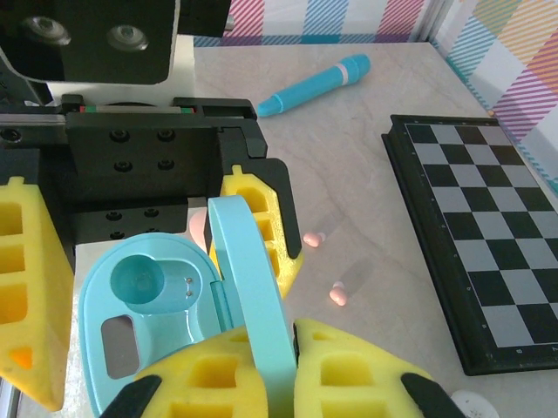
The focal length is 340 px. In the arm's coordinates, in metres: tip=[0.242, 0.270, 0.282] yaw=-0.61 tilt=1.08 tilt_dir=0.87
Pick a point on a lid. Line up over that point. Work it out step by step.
Lid: pixel (253, 287)
Spot straight below the gripper: (280, 339)
Error right in the picture ≈ -0.011 m
Error up in the picture ≈ 0.002 m
Picture right, in the arm's axes = (cos(yaw), sin(yaw)) = (cos(-0.61), sin(-0.61)) = (0.820, -0.573)
Picture up, in the arm's axes = (-sin(yaw), cos(yaw)) = (0.573, 0.820)
Move = error right × picture right + error up × picture up = -0.011 × (0.820, -0.573) + 0.002 × (0.573, 0.820) = (-0.008, 0.008) m
Target = tip + move = (0.242, 0.270) + (-0.008, 0.008) = (0.234, 0.278) m
Length of the move = √((-0.008)² + 0.008²) = 0.011 m
Lined up before moving (within 0.02 m)? 0.011 < 0.02, so yes
